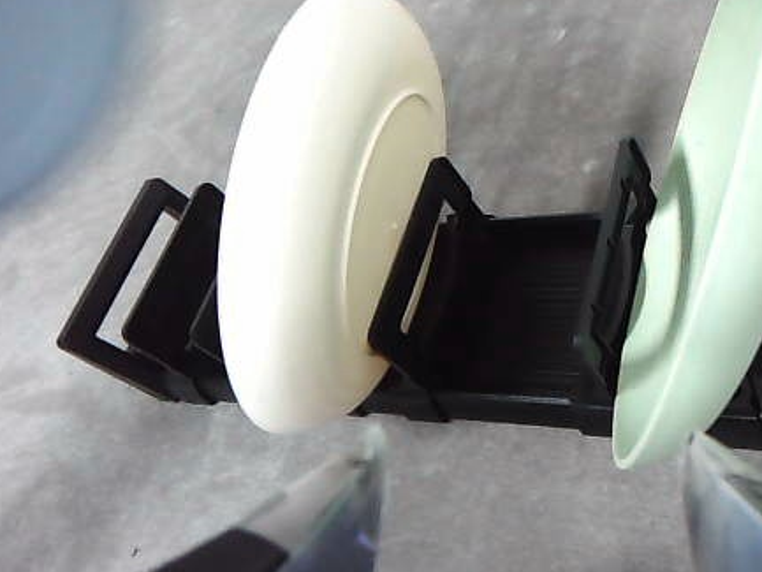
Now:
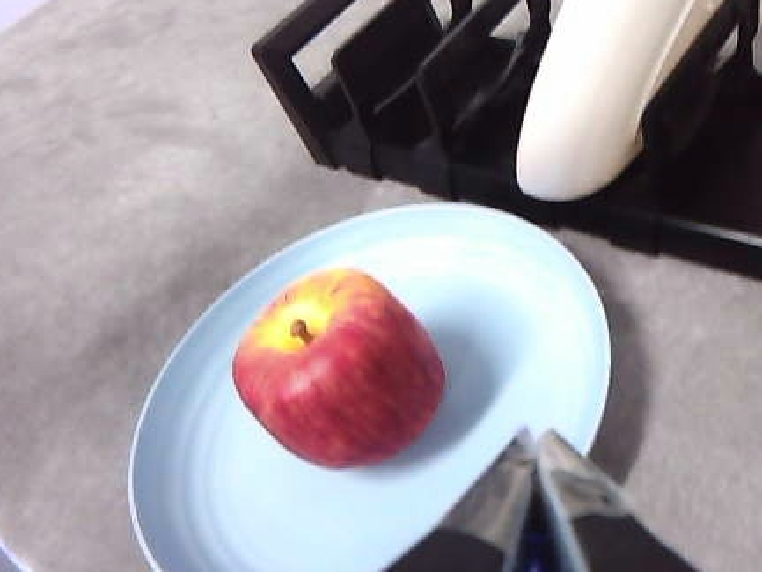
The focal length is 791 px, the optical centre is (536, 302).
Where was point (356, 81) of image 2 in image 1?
[152, 341]
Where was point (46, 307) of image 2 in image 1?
out of view
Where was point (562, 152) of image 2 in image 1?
[292, 421]
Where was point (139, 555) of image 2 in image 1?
out of view
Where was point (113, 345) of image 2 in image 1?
out of view
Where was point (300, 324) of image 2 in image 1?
out of view
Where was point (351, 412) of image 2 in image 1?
out of view
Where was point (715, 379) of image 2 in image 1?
[509, 532]
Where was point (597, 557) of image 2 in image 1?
on the gripper
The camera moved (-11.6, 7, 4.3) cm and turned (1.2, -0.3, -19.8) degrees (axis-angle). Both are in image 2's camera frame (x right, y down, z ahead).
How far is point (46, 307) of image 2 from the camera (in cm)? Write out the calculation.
Match in image 1: out of view, so can't triangulate
Depth ≈ 44.0 cm
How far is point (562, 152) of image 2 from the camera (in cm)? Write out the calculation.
Match in image 1: (292, 421)
Lens distortion: small
Corrected for the turn = (292, 421) rotated by (-1.2, 0.3, 19.8) degrees = (267, 348)
Disparity in x = 267 - 562 = -295 px
Pixels from centre = 267 - 536 = -269 px
Depth = (focal length * move right - pixels from centre * move ahead) / disparity = (791 * (-11.6) - (-269) * 4.3) / (-295) = (-9175.6 - (-1156.7)) / (-295) = -8018.9 / (-295) = 27.2 cm
